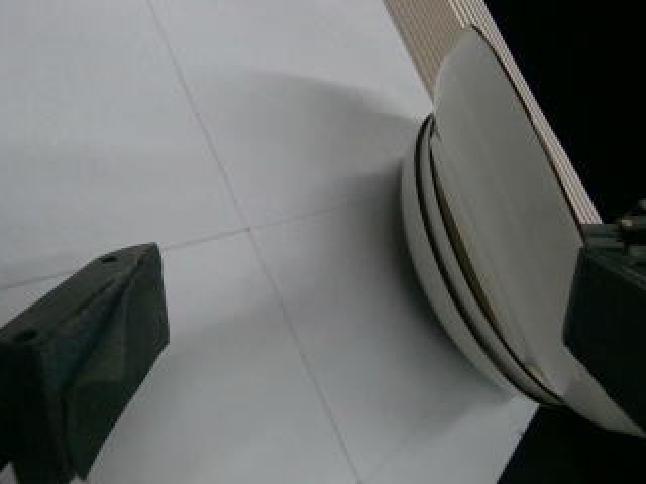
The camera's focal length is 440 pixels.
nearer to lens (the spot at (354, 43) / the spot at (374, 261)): the spot at (374, 261)
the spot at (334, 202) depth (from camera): 20.8cm
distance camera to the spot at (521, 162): 14.2cm
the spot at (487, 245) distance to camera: 16.0cm
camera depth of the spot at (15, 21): 13.5cm
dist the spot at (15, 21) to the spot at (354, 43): 19.7cm
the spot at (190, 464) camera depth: 12.1cm
